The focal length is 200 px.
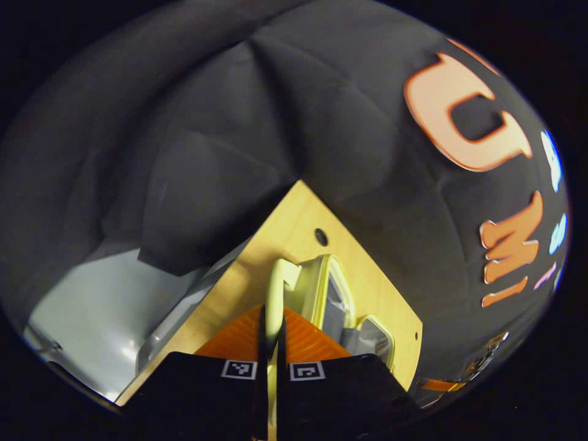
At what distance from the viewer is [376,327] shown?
0.374 m

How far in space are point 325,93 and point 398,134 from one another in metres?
0.205

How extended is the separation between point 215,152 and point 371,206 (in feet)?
1.598

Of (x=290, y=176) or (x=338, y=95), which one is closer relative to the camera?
(x=338, y=95)

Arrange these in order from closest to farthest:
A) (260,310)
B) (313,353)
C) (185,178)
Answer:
(313,353) → (260,310) → (185,178)

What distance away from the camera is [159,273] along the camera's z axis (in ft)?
2.529

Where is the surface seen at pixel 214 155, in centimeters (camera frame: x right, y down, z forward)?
(-23.1, -22.1, 51.9)

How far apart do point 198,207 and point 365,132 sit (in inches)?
22.51

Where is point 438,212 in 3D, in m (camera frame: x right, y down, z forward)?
(0.408, -0.026, 0.442)

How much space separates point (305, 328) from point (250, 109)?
21.52 inches

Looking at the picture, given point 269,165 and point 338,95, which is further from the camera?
point 269,165

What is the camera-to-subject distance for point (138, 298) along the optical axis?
0.623 m

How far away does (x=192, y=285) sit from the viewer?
0.841 metres

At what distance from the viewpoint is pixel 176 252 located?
72.4 cm

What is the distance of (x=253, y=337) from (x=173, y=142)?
58.7 cm

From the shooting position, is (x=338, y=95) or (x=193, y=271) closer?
(x=338, y=95)

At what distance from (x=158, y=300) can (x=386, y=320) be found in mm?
967

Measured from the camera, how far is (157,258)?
73.0 cm

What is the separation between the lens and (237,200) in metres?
0.639

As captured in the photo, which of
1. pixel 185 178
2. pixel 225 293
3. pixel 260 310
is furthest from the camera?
pixel 185 178

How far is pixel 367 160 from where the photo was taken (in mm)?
451

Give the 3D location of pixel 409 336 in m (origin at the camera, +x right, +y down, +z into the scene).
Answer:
(0.530, 0.567, 0.605)

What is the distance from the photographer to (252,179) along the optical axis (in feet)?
1.953
